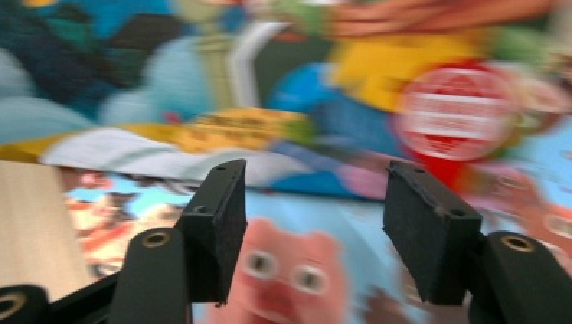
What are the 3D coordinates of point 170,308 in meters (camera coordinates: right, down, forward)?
(-0.017, 0.022, 0.046)

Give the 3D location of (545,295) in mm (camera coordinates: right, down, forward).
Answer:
(40, 20, 48)

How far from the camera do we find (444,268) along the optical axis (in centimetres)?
6.4

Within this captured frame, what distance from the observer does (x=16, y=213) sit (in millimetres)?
165

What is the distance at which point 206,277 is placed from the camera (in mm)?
70

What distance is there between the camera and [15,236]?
0.158 metres

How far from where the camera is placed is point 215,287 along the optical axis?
0.230ft

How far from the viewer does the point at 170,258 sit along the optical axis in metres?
0.057

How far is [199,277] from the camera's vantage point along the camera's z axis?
0.230ft

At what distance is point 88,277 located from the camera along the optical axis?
0.144m

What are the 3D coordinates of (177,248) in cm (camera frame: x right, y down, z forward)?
(-2.0, 1.6, 5.9)

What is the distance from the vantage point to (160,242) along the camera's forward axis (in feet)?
0.202
